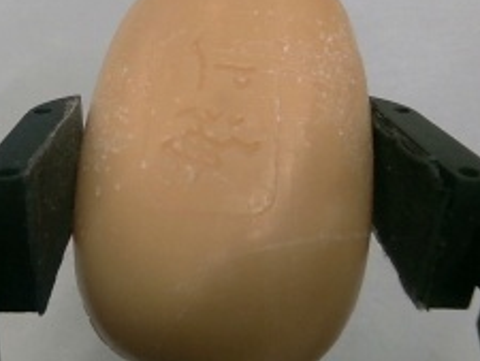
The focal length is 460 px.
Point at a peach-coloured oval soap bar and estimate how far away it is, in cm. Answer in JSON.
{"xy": [227, 174], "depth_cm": 7.4}
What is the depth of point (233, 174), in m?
0.074
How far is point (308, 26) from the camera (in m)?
0.087
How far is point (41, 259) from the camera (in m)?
0.078
